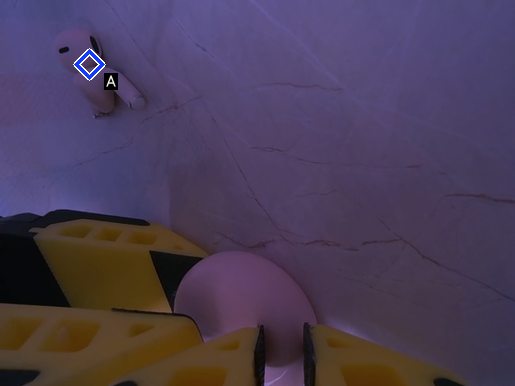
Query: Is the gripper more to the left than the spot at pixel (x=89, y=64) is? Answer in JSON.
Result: {"estimate": false}
